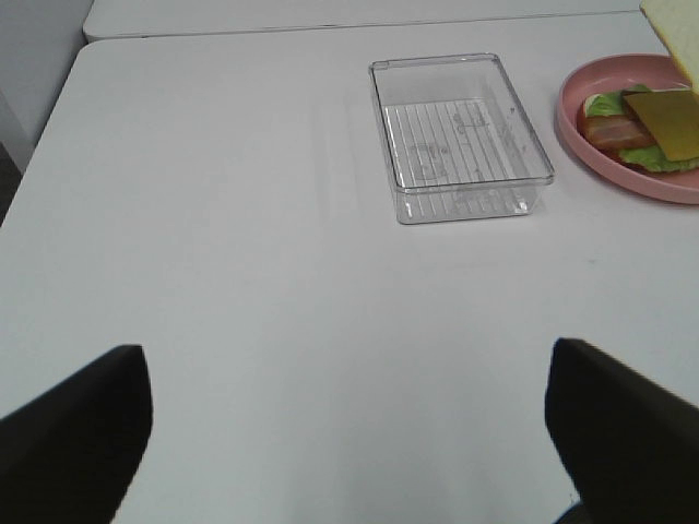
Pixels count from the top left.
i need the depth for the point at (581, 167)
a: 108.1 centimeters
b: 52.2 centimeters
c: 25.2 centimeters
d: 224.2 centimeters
b
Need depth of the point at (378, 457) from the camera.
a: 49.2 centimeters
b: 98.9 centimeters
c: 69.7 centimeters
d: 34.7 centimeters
d
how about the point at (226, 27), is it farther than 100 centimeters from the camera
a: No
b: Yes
a
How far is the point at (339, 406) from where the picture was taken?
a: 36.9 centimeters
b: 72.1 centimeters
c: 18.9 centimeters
a
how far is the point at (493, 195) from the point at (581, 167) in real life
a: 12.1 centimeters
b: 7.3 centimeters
a
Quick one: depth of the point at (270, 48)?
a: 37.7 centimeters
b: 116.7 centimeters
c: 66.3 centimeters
c
